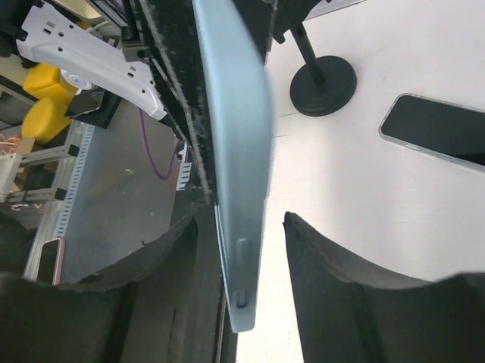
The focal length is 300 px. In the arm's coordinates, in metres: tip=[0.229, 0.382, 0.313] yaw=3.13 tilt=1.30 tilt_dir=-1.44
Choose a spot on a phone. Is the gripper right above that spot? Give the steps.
Phone: at (443, 130)
Spot straight below the gripper: (342, 273)
Gap right in the picture ≈ 0.153 m
Gap up in the picture ≈ 0.173 m
Picture right, in the arm's axes = (cos(yaw), sin(yaw)) = (cos(3.13), sin(3.13)) = (-1.000, 0.012)
Picture up, in the arm's axes = (-sin(yaw), cos(yaw)) = (-0.012, -1.000)
Move = gap right × picture right + gap up × picture up = 0.153 × (-1.000, 0.012) + 0.173 × (-0.012, -1.000) = (-0.155, -0.171) m
New position = tip + move = (0.229, 0.382) + (-0.155, -0.171) = (0.074, 0.211) m
Distance to move = √((-0.155)² + (-0.171)²) = 0.231 m
Lined up (within 0.02 m)? 0.231 ≥ 0.02, so no
